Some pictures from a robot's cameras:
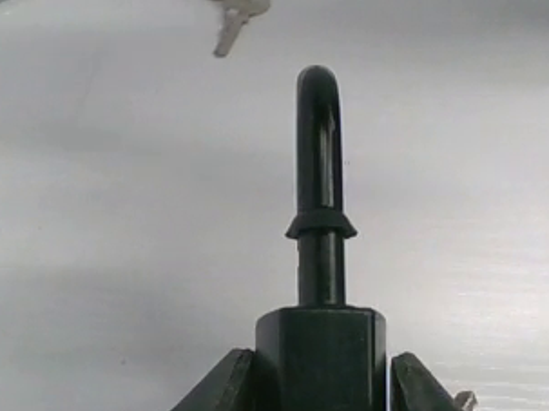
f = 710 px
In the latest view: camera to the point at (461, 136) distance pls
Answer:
9.8 inches
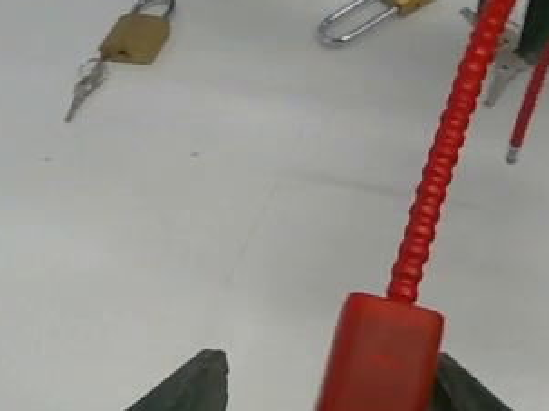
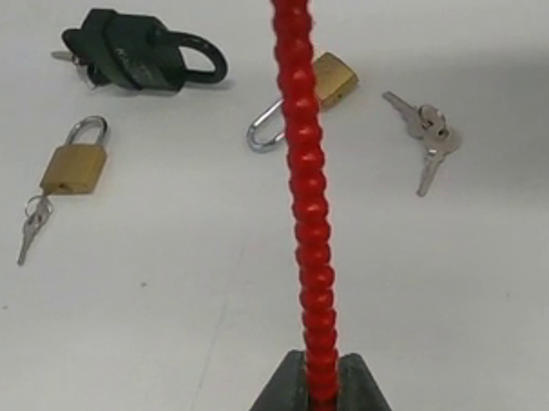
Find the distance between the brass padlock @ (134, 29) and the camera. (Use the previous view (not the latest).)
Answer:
18.4 inches
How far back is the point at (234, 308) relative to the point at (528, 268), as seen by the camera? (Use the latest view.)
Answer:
1.9 inches
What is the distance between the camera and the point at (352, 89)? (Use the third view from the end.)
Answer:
10.5 inches
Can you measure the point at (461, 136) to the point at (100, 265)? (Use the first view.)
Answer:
5.1 inches
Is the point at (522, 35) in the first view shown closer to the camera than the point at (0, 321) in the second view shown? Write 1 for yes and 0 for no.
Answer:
1
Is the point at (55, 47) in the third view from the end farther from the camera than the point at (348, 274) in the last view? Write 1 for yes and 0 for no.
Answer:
0
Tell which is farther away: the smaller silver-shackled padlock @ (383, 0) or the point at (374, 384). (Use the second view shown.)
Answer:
the smaller silver-shackled padlock @ (383, 0)
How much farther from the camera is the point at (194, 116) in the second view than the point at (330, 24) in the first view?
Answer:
5.1 inches
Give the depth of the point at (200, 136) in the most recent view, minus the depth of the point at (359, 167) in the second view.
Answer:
3.3 inches
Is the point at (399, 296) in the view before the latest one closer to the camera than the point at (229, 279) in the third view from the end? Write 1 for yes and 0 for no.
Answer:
1
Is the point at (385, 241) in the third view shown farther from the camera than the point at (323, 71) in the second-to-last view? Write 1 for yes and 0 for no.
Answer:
0
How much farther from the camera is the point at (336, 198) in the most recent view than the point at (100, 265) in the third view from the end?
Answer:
6.7 inches
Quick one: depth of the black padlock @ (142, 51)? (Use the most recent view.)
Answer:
17.9 inches
